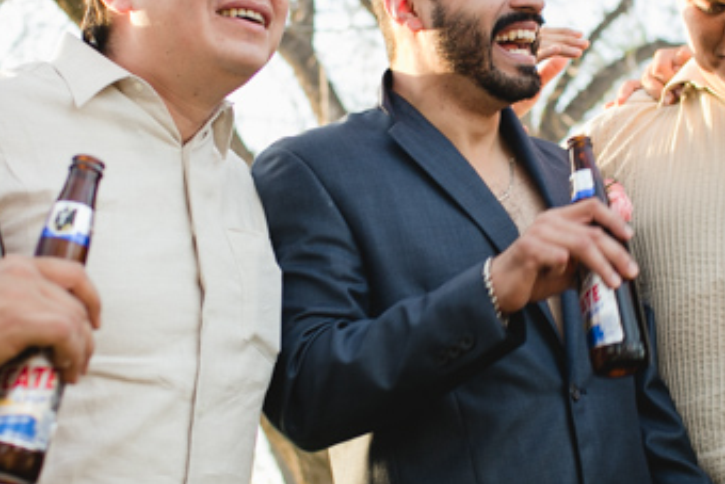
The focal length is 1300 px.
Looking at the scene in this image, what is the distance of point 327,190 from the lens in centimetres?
319

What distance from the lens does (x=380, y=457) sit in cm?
304

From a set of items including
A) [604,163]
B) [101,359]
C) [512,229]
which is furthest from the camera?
[604,163]

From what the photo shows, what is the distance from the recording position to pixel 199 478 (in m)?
2.70

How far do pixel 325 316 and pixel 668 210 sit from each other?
1076 millimetres

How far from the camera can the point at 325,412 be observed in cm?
285

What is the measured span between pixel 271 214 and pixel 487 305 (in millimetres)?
743

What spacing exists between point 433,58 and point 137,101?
89 centimetres

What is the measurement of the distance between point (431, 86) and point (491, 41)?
22 centimetres

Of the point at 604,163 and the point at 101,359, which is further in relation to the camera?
the point at 604,163

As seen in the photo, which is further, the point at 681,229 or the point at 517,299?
the point at 681,229

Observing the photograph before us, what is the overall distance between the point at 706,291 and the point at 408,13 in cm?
112

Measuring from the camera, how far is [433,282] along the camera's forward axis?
3.09m

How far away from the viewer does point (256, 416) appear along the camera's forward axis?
2888 millimetres

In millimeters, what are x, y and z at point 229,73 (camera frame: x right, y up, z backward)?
(-320, 407, -3154)

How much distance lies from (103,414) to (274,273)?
0.58 meters

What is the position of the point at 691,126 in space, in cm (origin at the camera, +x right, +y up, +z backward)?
(93, 33, -363)

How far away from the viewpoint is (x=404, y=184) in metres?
3.22

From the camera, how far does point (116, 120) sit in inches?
118

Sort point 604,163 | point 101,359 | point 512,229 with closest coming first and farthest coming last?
point 101,359, point 512,229, point 604,163

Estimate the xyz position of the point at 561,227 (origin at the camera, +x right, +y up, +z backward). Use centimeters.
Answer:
(41, 3, -264)

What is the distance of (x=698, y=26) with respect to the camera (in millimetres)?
3526
